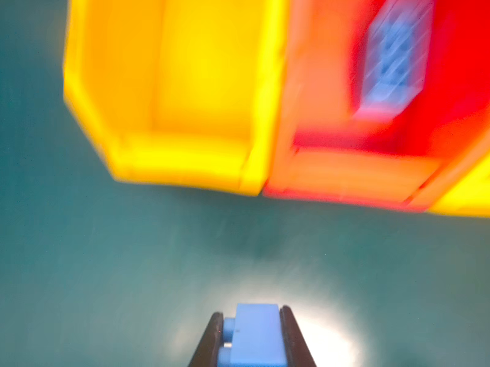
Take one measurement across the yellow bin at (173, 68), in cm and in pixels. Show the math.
True span: about 13.8 cm
Opposite edges: (64, 81), (279, 98)
Apparent span = sqrt((279 - 64)^2 + (98 - 81)^2) = 216 px
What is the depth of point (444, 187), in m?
0.13
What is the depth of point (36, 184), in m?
0.21
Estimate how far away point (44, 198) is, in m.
0.21
